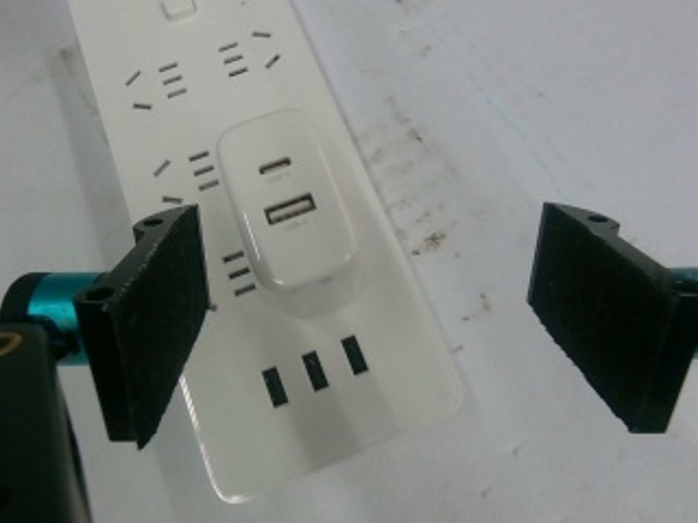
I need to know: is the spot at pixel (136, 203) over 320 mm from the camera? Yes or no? no
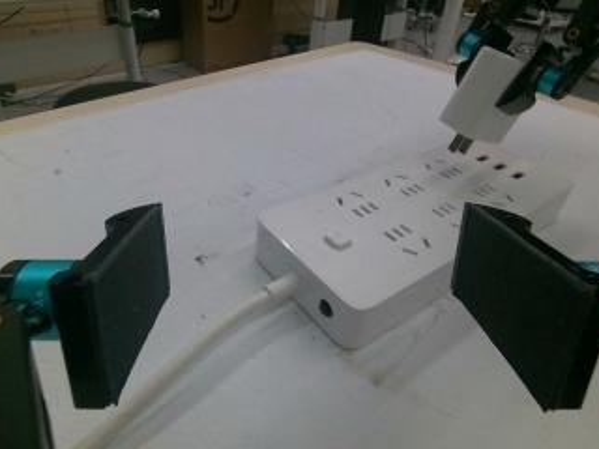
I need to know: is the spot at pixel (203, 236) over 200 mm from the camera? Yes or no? yes
